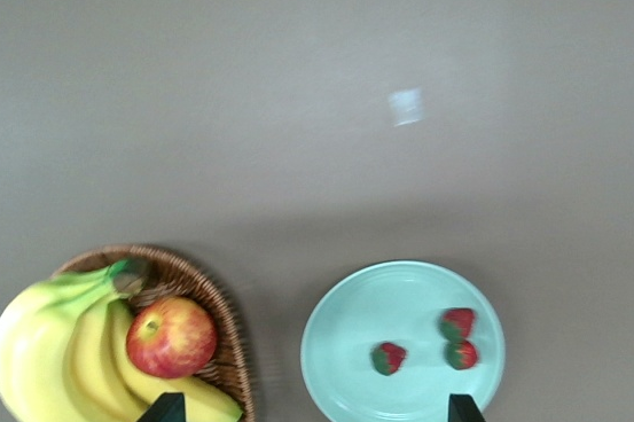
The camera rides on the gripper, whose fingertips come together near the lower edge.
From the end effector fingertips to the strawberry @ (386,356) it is 11 inches.
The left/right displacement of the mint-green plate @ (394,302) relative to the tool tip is 2 inches to the right.
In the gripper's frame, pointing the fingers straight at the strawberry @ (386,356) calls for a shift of 2 inches to the right and 3 inches down.
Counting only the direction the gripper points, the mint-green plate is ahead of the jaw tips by 11 inches.
